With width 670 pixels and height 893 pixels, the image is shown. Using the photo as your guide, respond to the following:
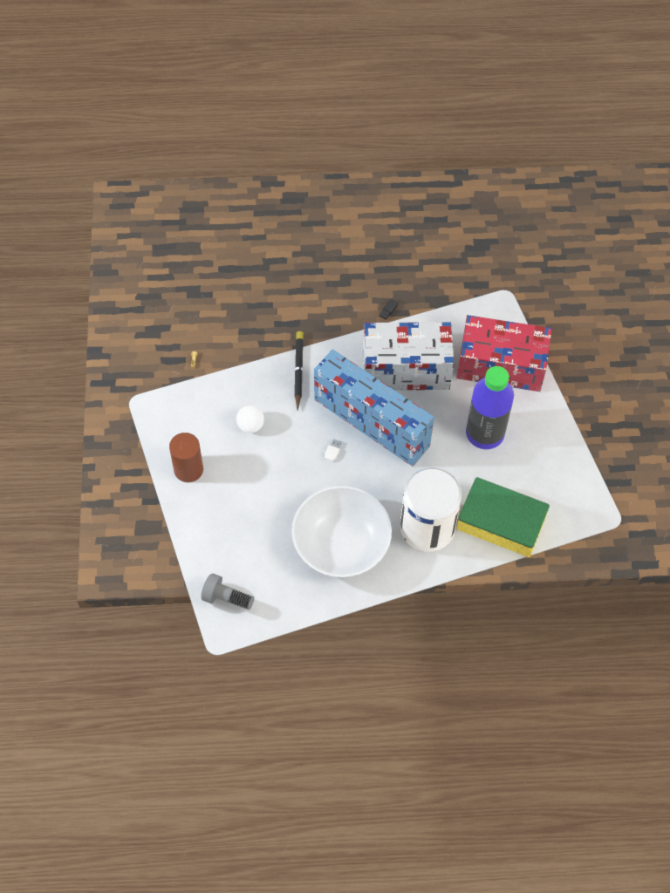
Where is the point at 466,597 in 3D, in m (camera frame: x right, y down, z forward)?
(0.236, 0.272, 2.548)

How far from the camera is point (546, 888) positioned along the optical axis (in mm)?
2310

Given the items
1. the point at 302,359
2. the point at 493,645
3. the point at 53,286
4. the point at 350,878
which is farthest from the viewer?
the point at 53,286

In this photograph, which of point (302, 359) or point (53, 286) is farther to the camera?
point (53, 286)

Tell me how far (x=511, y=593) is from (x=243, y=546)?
80.3 centimetres

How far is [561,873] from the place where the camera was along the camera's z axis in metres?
2.321

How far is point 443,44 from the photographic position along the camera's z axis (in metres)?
3.174

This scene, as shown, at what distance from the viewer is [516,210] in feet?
7.100

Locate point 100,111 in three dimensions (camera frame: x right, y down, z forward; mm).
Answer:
(-509, -728, 3074)

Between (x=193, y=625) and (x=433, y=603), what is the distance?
43.1cm

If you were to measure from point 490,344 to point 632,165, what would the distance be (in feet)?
1.478

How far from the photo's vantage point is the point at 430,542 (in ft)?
6.109

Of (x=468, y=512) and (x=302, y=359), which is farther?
(x=302, y=359)

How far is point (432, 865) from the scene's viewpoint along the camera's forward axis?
2.325m

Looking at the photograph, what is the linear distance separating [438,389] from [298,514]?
29.1cm

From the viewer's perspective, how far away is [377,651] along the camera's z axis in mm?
2498

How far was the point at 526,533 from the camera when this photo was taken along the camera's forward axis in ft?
6.128
